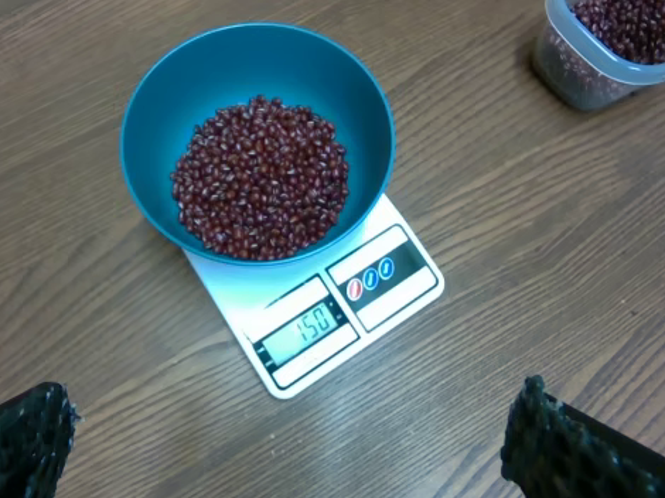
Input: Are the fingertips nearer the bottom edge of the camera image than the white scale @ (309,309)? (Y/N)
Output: Y.
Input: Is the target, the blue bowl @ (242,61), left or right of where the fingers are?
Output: Left, as far as I can tell.
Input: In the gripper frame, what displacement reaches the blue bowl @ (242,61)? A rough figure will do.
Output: The TCP reaches the blue bowl @ (242,61) after a tool-frame translation of 4cm to the left, 5cm up and 28cm forward.
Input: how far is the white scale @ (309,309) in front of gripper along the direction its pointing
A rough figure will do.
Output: That'd be 21cm.
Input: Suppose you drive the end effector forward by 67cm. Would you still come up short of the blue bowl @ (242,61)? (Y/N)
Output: N
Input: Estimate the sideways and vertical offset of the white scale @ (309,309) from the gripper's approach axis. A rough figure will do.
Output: It's 1cm to the right and 11cm down in the gripper's frame.
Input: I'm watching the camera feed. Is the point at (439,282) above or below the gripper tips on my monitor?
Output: The point at (439,282) appears above the gripper tips in the photo.
